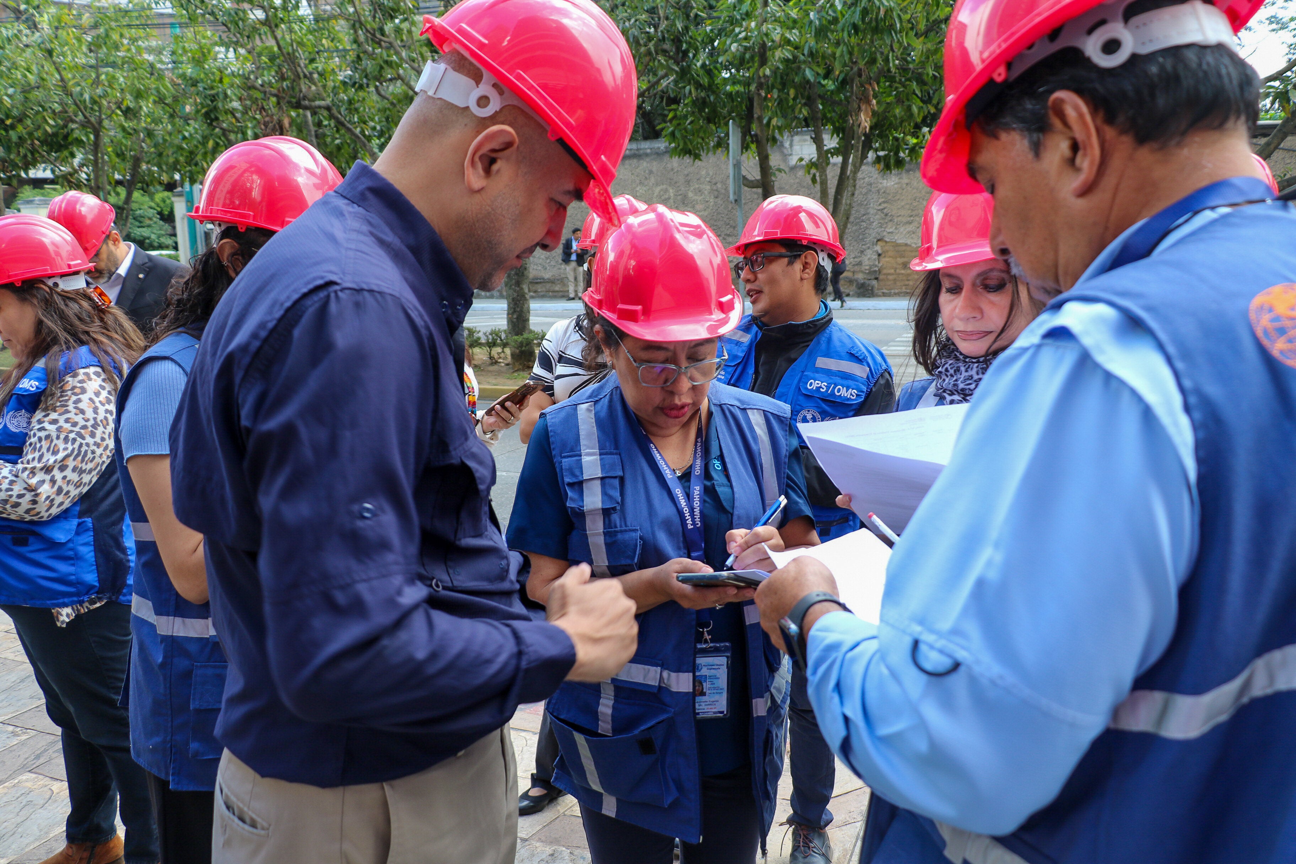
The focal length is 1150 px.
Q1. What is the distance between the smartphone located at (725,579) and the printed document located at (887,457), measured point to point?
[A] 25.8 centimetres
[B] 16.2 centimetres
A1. [A] 25.8 centimetres

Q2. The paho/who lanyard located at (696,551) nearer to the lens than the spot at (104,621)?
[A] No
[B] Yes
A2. [B] Yes

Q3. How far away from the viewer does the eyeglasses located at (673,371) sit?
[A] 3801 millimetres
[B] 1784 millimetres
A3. [B] 1784 millimetres

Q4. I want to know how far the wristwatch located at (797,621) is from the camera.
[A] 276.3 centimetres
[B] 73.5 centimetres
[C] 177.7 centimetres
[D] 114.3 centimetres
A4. [D] 114.3 centimetres

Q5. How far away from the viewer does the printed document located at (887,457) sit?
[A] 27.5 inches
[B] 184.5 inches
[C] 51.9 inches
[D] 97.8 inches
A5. [C] 51.9 inches

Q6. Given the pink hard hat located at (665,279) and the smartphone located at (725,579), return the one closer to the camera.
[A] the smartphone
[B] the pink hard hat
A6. [A] the smartphone

